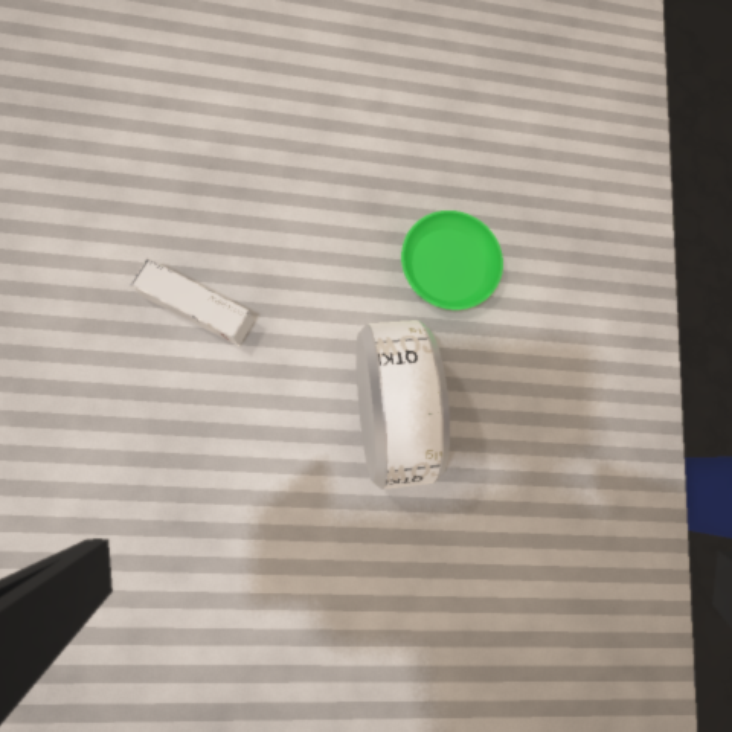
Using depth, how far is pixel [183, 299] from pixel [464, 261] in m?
0.169 meters
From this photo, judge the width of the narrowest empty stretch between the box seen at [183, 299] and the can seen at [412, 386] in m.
0.062 meters
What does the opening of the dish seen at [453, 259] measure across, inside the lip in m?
0.061 meters
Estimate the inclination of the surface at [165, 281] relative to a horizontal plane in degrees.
0°
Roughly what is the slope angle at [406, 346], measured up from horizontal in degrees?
33°
